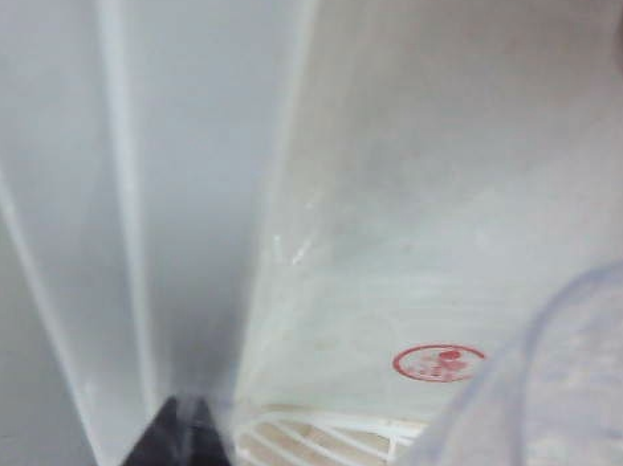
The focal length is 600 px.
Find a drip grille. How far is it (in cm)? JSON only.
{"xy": [322, 441], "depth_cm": 20.1}
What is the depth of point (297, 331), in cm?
16.7
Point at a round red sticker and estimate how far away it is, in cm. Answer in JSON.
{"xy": [440, 362], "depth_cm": 17.2}
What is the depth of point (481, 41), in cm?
9.1
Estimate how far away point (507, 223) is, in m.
0.12
